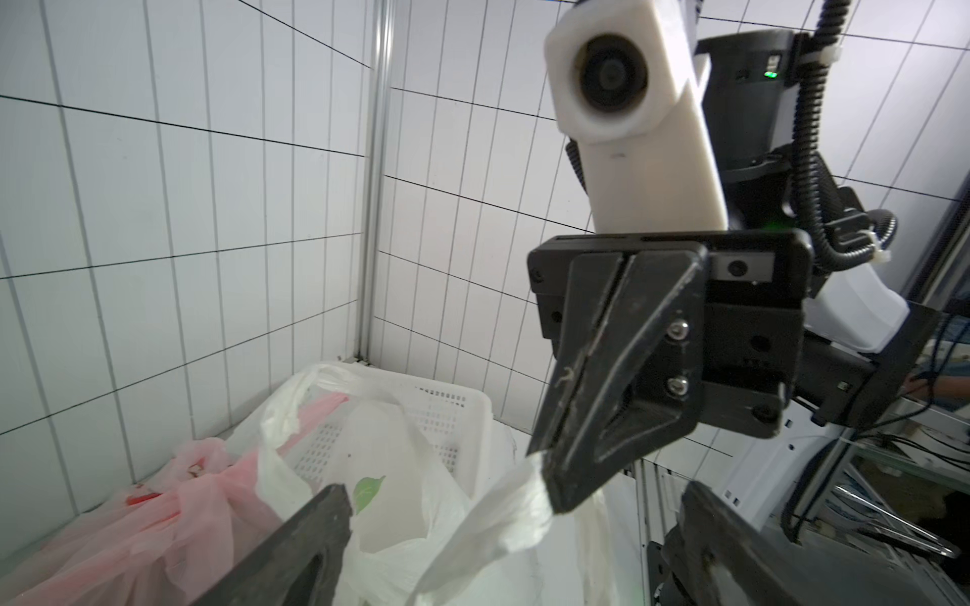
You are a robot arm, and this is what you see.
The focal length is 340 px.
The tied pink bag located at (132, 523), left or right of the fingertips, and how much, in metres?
left: 0.277

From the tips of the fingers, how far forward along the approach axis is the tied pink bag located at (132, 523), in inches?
3.8

